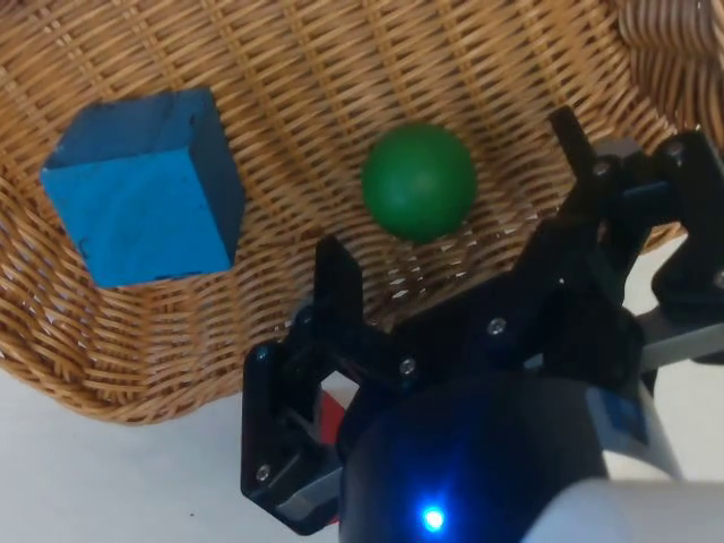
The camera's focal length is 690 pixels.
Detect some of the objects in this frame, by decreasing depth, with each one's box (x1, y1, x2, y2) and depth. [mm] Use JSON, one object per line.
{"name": "wicker basket", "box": [0, 0, 724, 423], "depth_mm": 259}
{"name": "green ball", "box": [362, 124, 477, 243], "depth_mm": 236}
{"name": "blue cube", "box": [41, 88, 244, 287], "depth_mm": 223}

